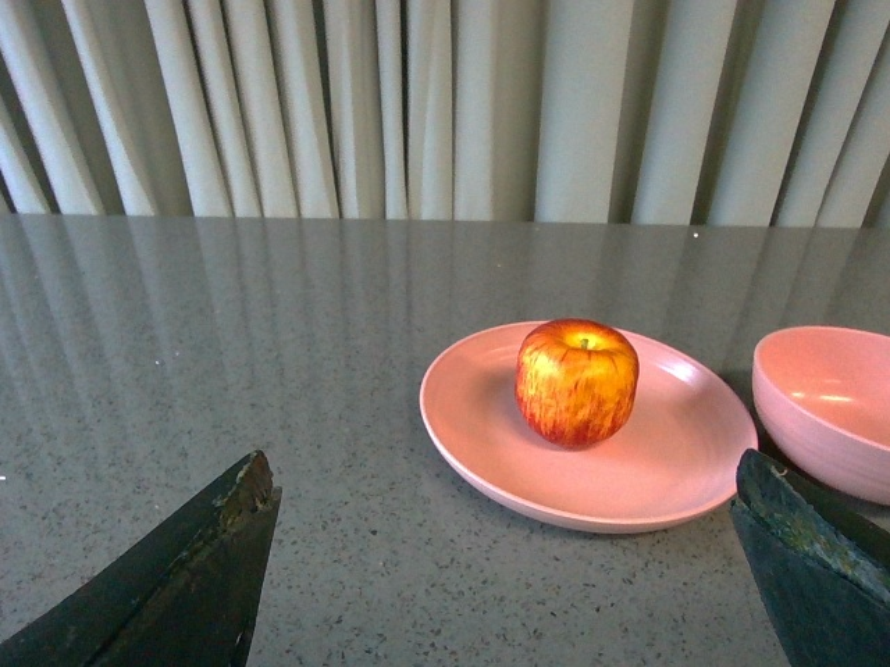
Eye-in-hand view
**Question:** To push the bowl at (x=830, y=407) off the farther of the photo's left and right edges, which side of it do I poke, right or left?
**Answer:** right

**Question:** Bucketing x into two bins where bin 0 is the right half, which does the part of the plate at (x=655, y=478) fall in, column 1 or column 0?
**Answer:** column 0

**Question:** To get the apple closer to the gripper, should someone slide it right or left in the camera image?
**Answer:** left

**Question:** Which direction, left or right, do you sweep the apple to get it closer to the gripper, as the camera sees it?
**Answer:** left

